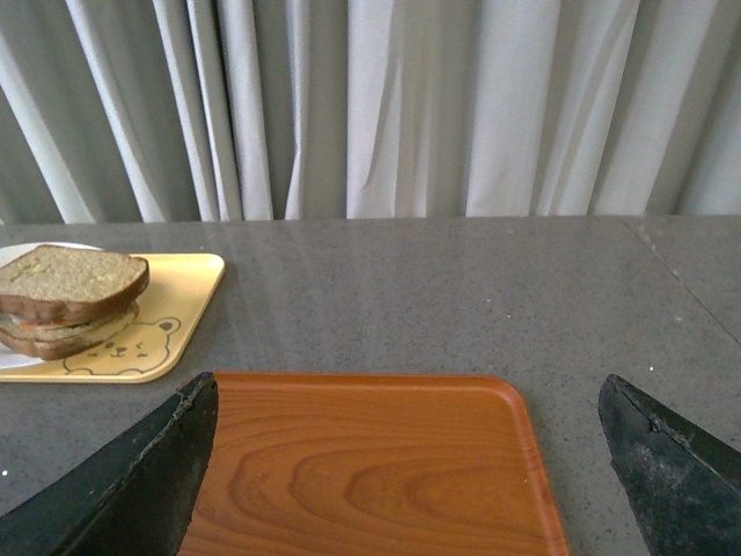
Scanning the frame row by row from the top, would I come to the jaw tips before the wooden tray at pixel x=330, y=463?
Yes.

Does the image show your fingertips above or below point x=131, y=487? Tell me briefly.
In the image, the fingertips are above point x=131, y=487.

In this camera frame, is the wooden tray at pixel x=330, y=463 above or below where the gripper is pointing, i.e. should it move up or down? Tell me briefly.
Down, in the image.

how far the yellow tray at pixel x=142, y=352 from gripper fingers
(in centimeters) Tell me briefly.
Roughly 44.5 cm.

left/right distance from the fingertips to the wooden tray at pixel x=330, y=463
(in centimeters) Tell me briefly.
Should be 4.0 cm left.

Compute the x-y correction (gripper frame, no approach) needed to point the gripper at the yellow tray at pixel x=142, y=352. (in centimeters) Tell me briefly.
Move the gripper 24.3 cm left and 22.7 cm down.

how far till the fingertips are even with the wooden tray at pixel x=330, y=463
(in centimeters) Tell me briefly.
16.4 cm.

